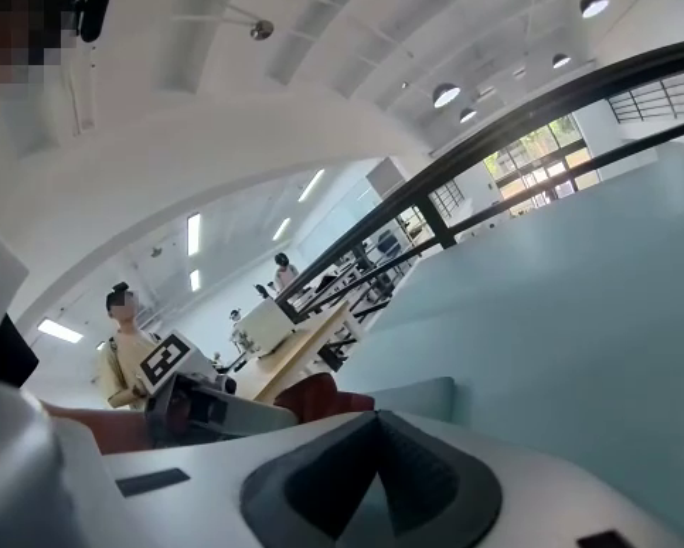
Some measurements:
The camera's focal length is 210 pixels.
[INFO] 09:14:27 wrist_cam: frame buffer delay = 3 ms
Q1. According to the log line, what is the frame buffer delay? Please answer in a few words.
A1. 3 ms

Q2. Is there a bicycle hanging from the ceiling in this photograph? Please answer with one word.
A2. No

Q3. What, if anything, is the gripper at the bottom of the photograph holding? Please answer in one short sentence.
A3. The gripper does not appear to be holding anything.

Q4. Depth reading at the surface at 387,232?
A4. 386.2 cm

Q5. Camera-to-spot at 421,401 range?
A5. 18.5 cm

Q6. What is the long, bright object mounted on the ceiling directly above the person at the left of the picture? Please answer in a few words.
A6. A ceiling light

